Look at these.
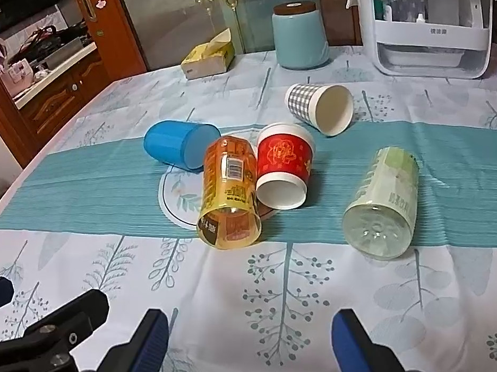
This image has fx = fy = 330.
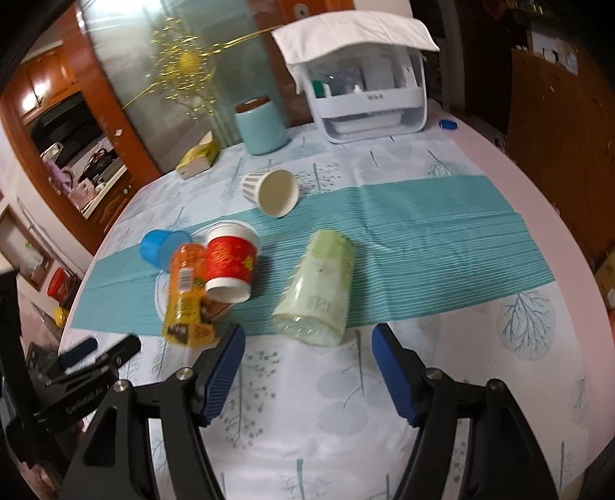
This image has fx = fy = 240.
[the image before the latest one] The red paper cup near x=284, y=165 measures 0.057 meters across.
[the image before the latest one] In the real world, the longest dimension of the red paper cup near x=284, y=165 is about 0.095 meters.
